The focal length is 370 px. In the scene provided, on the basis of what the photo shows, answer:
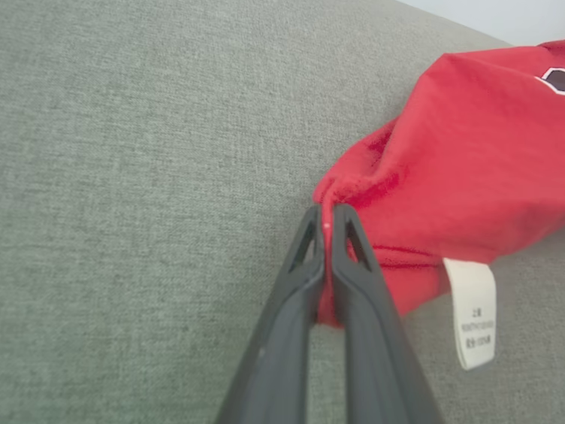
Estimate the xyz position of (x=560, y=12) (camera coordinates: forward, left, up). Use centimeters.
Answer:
(57.4, -49.0, 35.4)

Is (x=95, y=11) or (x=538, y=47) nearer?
(x=95, y=11)

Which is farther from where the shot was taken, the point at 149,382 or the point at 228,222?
the point at 228,222

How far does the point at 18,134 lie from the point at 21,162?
1.3 cm

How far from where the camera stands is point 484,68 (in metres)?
0.202

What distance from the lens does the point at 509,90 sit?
199 millimetres

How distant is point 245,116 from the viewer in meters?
0.182

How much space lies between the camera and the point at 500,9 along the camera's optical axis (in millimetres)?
569

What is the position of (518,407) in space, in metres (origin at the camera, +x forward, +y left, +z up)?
(0.148, -0.104, -0.087)

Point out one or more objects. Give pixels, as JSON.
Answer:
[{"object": "white care label", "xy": [474, 310]}]

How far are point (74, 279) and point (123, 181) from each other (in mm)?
40

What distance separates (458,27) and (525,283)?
12.34 inches

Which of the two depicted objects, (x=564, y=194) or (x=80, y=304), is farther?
(x=564, y=194)

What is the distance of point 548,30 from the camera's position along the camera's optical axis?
0.598 meters

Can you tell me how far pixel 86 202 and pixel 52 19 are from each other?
106mm

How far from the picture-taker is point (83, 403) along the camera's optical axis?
0.369ft

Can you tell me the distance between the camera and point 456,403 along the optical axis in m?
0.142

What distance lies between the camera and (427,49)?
0.299m
